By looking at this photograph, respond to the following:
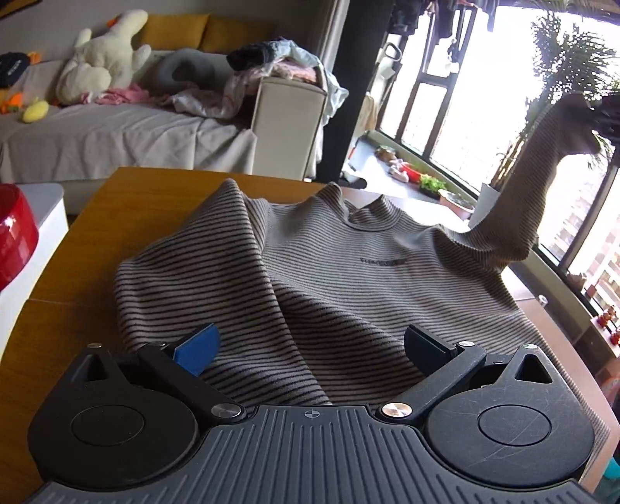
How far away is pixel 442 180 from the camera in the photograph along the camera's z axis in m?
2.596

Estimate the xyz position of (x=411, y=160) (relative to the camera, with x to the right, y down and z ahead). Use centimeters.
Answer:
(116.1, -110.2, 307.2)

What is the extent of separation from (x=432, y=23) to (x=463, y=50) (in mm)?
445

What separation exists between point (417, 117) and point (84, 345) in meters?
3.757

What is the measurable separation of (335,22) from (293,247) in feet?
4.397

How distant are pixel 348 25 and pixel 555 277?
1.998 m

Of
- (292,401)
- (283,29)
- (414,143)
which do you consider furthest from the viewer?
(414,143)

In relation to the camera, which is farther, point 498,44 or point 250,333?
point 498,44

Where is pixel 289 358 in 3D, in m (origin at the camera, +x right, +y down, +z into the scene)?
(-0.012, 0.058, 0.158)

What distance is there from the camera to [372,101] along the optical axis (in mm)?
1695

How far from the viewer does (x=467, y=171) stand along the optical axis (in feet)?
7.957

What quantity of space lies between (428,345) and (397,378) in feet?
0.205

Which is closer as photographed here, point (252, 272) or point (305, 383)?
point (305, 383)

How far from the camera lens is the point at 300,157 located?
3.341ft

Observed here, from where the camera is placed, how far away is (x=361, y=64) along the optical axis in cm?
126.3

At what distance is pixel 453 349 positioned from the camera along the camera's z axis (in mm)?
96

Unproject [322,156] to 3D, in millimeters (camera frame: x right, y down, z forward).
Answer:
(68, -552, 1549)

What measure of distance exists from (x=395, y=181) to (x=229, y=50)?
72.26 inches

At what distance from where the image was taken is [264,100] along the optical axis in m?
0.860

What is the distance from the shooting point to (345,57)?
1.211 metres

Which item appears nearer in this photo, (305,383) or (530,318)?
(305,383)

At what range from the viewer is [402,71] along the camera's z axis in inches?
131.47

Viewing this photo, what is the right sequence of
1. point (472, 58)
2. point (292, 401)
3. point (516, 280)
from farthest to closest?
1. point (472, 58)
2. point (516, 280)
3. point (292, 401)
